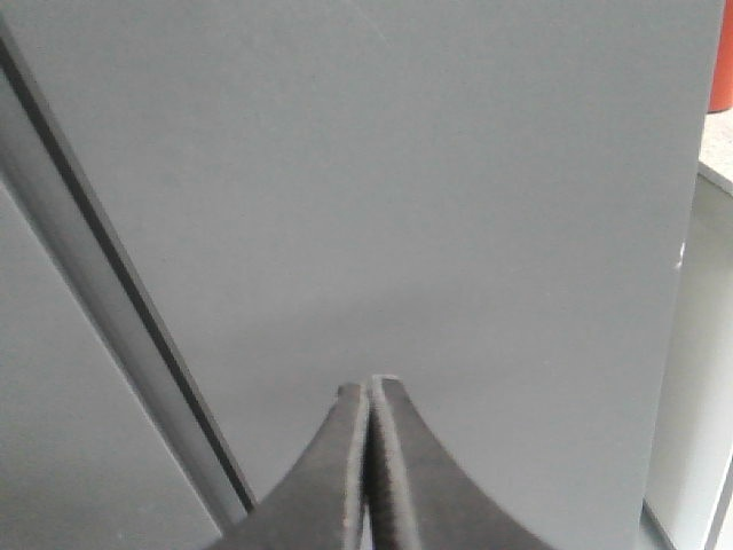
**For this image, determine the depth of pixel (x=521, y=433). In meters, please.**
About 0.551 m

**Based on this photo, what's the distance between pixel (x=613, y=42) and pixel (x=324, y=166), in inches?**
About 7.6 in

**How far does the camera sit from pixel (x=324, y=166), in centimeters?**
About 37.0 cm

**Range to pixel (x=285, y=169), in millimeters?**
About 367 mm

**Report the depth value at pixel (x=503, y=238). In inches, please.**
About 16.6 in

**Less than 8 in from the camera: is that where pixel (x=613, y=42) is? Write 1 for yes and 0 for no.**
0

